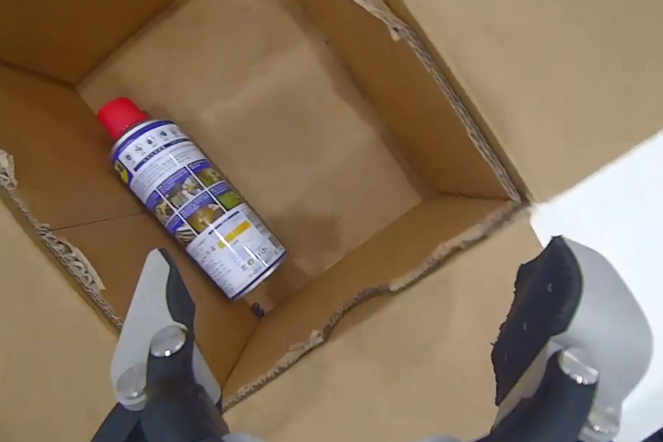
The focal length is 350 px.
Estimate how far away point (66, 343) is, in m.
0.188
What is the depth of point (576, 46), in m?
0.160
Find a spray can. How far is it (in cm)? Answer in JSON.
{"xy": [153, 157], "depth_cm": 26.3}
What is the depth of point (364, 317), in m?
0.203
